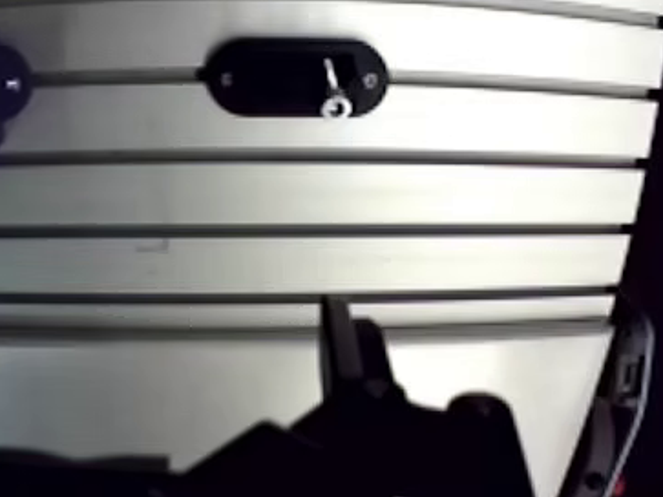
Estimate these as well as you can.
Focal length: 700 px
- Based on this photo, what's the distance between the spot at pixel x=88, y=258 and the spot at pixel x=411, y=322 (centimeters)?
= 22.3
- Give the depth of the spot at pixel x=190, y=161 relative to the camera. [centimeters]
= 41.6
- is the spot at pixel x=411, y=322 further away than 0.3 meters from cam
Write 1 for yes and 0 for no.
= 1
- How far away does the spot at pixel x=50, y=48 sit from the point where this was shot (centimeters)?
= 37.2
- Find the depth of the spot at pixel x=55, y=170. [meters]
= 0.406
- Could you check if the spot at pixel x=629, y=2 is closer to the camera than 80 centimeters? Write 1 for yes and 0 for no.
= 1
